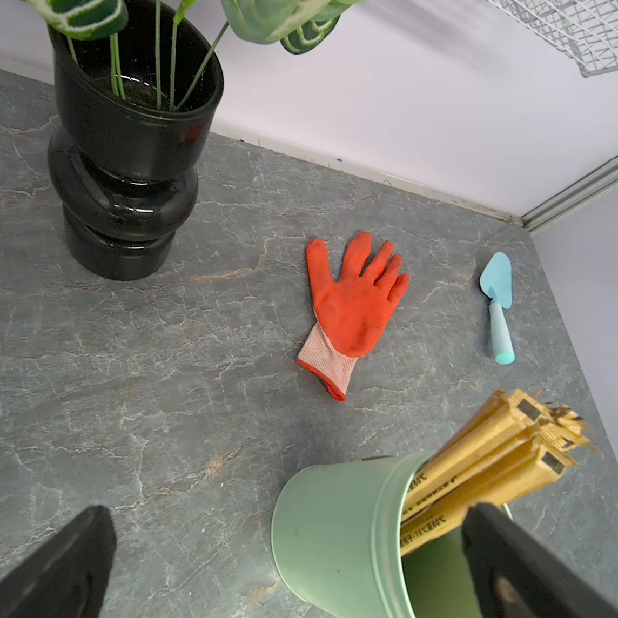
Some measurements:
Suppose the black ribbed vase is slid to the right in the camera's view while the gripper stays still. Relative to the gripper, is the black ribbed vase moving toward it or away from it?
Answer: Toward it
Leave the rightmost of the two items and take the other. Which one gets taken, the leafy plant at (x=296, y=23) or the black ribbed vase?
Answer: The black ribbed vase
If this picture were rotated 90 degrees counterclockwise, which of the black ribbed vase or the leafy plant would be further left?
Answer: The leafy plant
